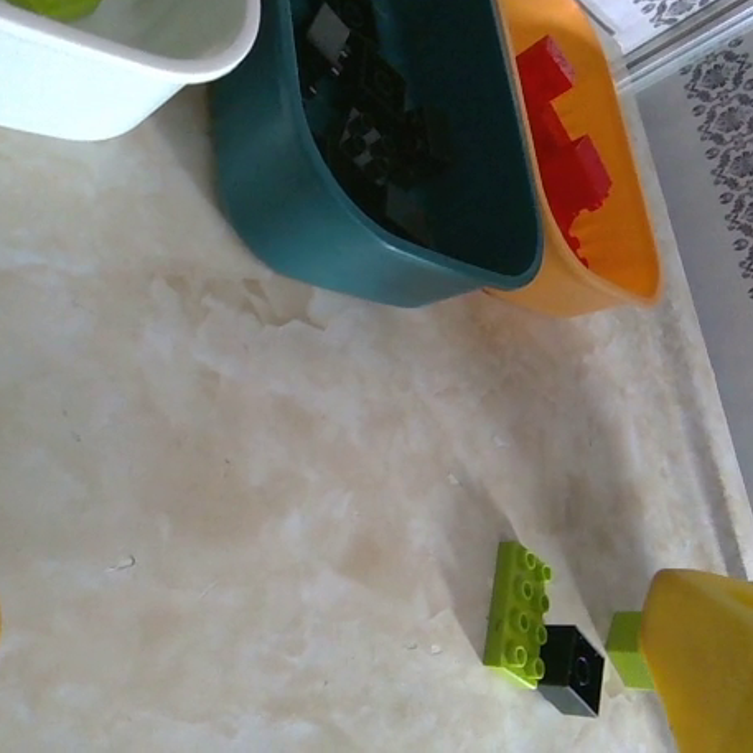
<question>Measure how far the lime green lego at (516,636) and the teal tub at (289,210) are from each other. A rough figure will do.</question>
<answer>From the lime green lego at (516,636) to the teal tub at (289,210) it is 23 cm.</answer>
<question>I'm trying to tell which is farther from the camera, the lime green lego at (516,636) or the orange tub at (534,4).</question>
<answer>In this photo, of the lime green lego at (516,636) and the orange tub at (534,4), the more distant one is the orange tub.</answer>
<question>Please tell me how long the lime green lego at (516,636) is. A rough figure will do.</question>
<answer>The estimated length of the lime green lego at (516,636) is 6 cm.</answer>
